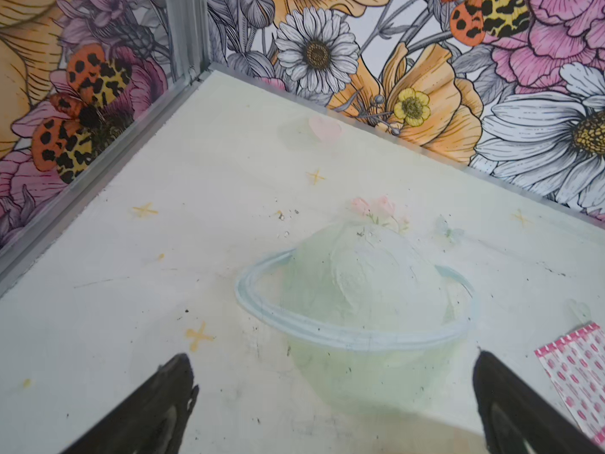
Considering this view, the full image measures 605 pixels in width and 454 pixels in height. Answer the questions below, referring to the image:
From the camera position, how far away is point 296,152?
39.4cm

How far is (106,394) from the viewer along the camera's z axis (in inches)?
9.39

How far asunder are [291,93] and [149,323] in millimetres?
378

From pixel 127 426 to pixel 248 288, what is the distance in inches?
8.63

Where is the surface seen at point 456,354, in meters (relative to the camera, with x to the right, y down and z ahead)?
(0.162, 0.124, 0.292)

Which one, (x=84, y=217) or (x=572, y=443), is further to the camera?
(x=84, y=217)

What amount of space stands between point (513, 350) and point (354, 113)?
0.385 metres

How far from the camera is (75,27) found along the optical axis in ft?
0.979

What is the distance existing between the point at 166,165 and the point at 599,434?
1.759 feet

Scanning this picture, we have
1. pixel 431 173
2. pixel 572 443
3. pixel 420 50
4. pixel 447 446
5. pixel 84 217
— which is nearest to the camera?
pixel 572 443

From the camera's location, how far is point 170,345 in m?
0.260

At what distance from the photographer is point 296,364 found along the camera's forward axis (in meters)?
0.266

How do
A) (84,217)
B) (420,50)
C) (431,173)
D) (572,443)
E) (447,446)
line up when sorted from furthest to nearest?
1. (431,173)
2. (420,50)
3. (84,217)
4. (447,446)
5. (572,443)

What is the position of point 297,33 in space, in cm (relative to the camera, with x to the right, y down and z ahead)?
(-0.5, -26.8, 41.2)

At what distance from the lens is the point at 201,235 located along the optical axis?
31.2 centimetres

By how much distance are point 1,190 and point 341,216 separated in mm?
330

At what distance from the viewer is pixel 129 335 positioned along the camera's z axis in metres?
0.259

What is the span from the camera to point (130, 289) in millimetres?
276

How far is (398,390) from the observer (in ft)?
0.878

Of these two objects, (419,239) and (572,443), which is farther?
(419,239)

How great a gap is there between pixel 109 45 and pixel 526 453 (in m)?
0.460

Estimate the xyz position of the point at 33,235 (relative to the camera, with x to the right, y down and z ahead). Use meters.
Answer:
(-0.274, 0.007, 0.332)
